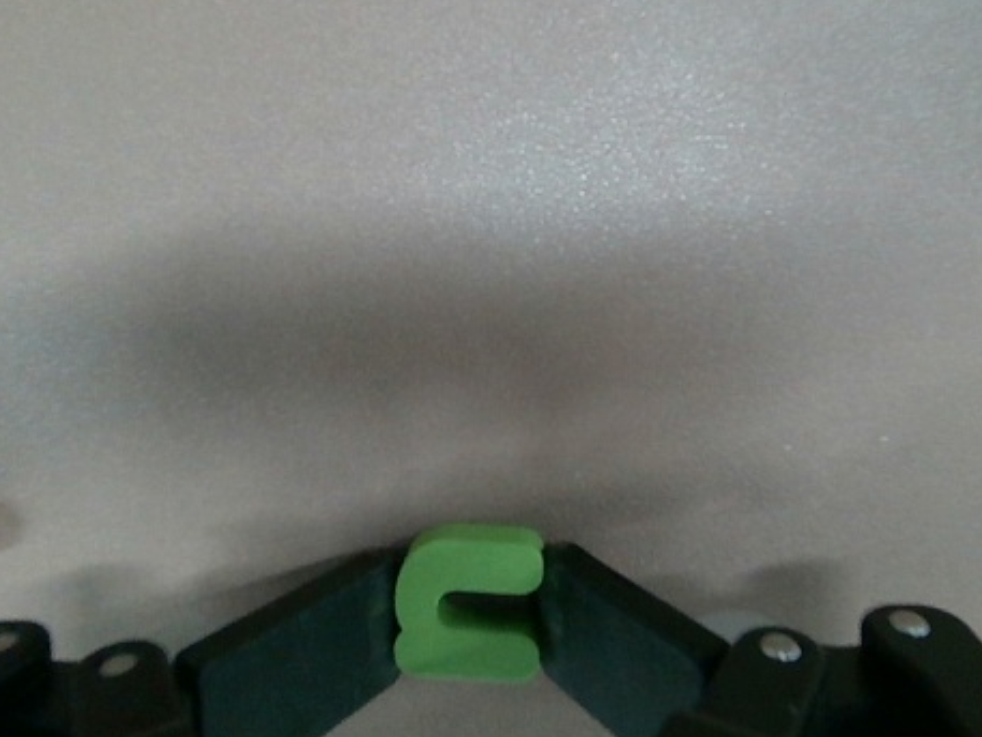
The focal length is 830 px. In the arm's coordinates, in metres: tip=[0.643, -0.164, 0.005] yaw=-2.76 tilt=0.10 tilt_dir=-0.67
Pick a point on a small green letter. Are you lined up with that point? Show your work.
Small green letter: pixel (424, 607)
Going straight down, the gripper lands at: (475, 553)
Gap right in the image ~ -0.006 m
Gap up in the image ~ 0.000 m
Image right, in the arm's axes = (cos(yaw), sin(yaw)) = (cos(-2.76), sin(-2.76)) = (-0.928, -0.372)
Image up, in the arm's axes = (-sin(yaw), cos(yaw)) = (0.372, -0.928)
Move = gap right * image right + gap up * image up = -0.006 * (-0.928, -0.372) + 0.000 * (0.372, -0.928) = (0.006, 0.002) m
Goal = tip + move = (0.643, -0.164) + (0.006, 0.002) = (0.649, -0.162) m
Length of the move = sqrt(0.006**2 + 0.002**2) = 0.006 m
Lined up (within 0.02 m)? 0.006 < 0.02, so yes
